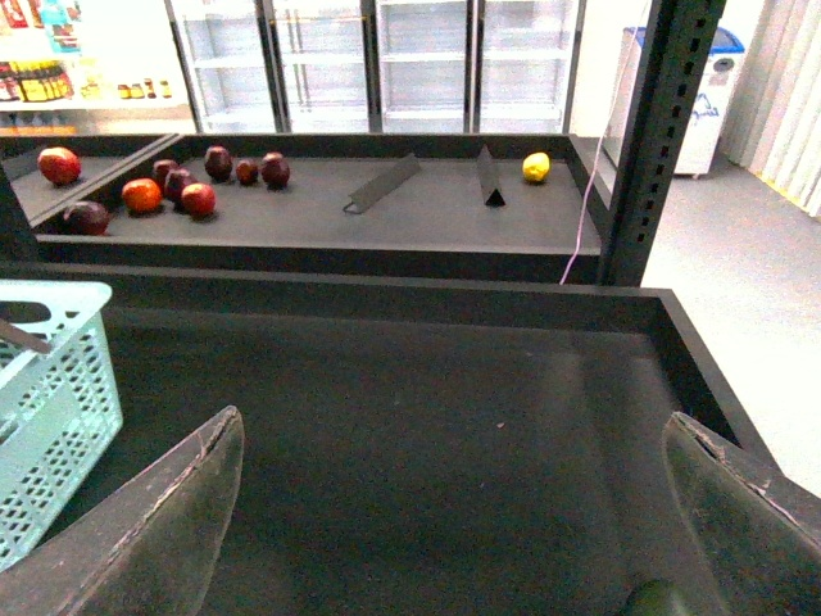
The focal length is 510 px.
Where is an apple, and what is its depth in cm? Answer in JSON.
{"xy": [58, 163], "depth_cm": 138.6}
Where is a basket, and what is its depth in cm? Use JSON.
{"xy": [60, 416], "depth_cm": 51.5}
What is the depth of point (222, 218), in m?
1.183
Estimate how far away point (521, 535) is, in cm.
51.0
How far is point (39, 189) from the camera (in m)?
1.380
